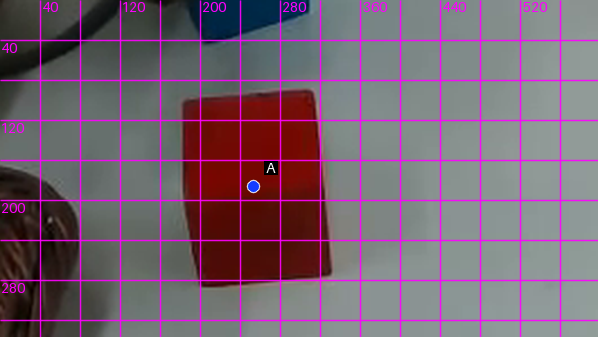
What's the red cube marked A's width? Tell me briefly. 1.9 inches or so.
